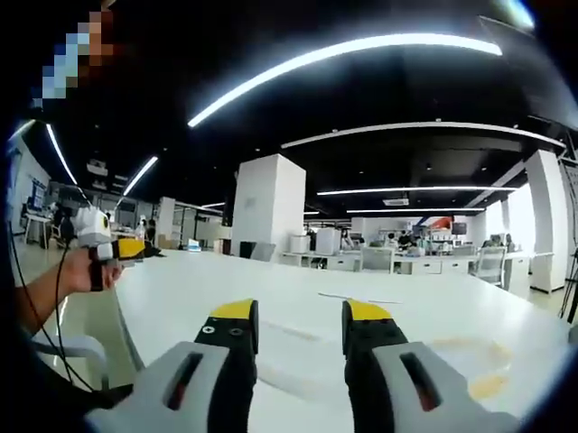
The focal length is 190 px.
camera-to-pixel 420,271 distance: 6.6 ft
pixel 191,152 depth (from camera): 12.3 ft
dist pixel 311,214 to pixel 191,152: 12.3 ft
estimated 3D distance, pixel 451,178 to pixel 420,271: 10.6 ft
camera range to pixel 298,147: 11.9 ft
